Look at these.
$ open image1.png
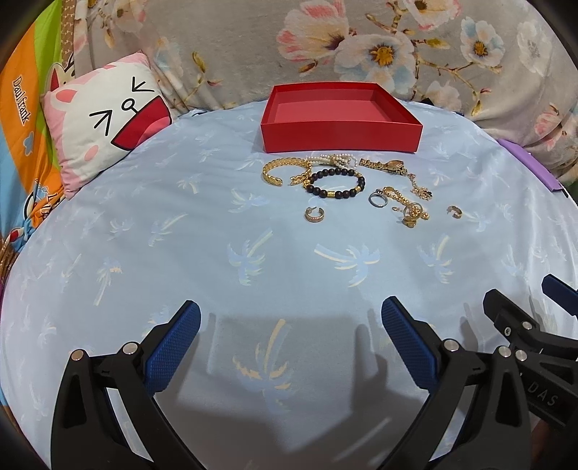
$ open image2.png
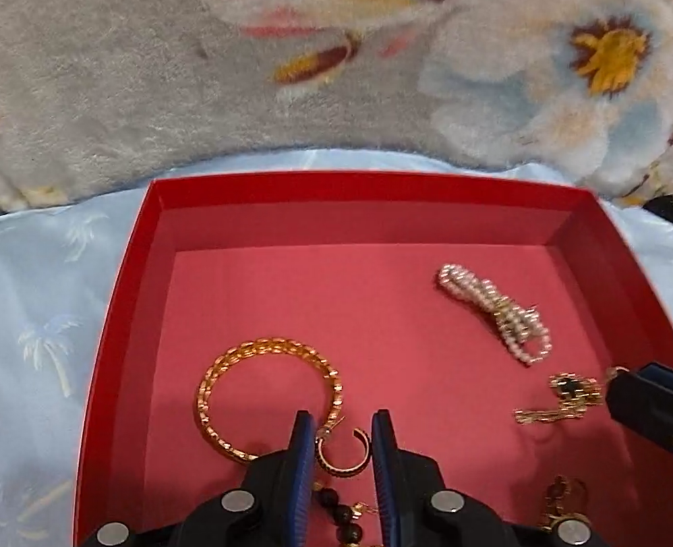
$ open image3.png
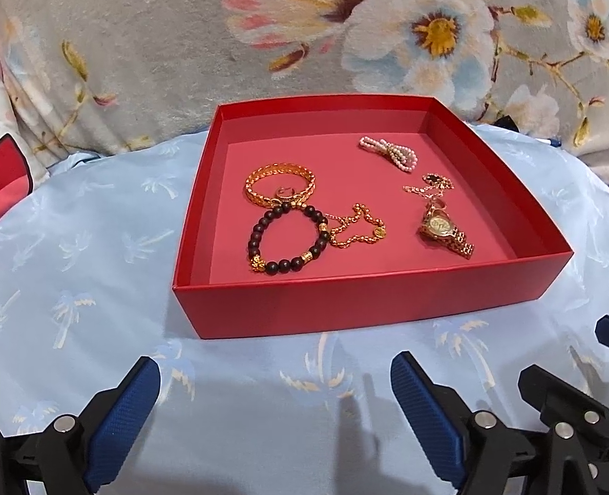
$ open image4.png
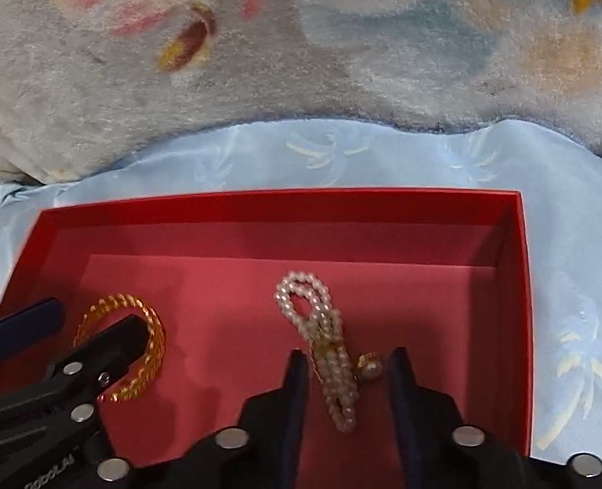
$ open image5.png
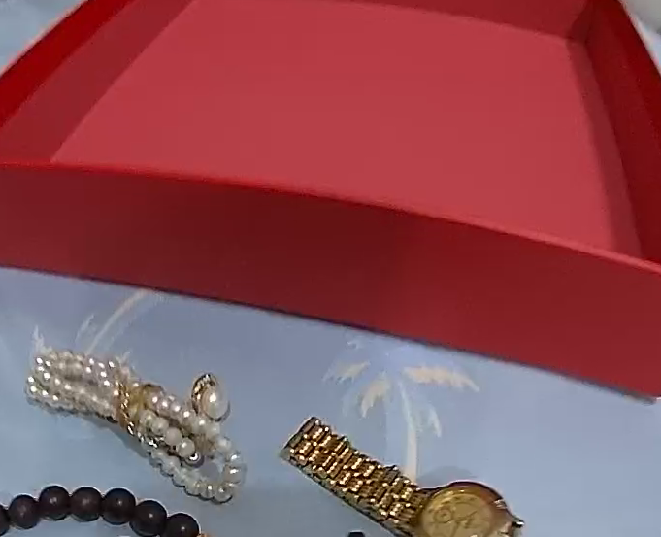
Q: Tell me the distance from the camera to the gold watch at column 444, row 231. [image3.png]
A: 8.3 inches
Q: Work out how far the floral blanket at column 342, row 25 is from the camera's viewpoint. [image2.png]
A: 8.4 inches
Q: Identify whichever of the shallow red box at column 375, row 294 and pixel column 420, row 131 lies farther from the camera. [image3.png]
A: pixel column 420, row 131
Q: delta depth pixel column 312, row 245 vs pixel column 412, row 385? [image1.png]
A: 3.4 inches
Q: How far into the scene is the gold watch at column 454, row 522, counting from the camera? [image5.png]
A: 4.8 inches
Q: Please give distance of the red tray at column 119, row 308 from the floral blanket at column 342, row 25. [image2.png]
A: 7.6 inches
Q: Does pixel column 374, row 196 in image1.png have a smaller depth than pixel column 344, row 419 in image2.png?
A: no
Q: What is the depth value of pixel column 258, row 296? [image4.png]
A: 6.9 inches
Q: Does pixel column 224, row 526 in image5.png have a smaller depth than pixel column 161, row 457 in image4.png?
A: yes
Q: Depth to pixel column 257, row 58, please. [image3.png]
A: 13.5 inches
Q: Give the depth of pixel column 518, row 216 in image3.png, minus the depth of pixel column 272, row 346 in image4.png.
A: 1.8 inches
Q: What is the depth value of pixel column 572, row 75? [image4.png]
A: 5.4 inches
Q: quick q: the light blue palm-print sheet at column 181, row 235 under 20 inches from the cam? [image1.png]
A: yes
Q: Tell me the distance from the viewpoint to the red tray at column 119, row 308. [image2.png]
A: 5.5 inches
